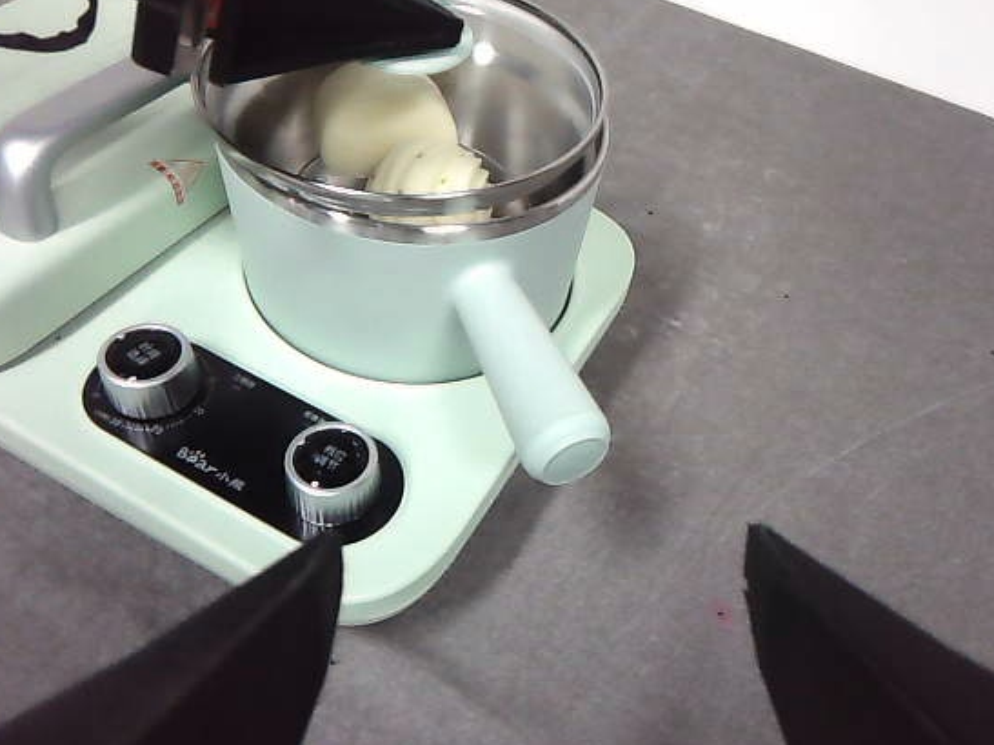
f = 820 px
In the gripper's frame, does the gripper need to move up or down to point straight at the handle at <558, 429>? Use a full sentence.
For pointing at the handle at <558, 429>, the required vertical shift in the end effector's frame is down.
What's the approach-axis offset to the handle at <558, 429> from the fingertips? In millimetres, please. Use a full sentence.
The approach depth from the fingertips to the handle at <558, 429> is about 130mm.
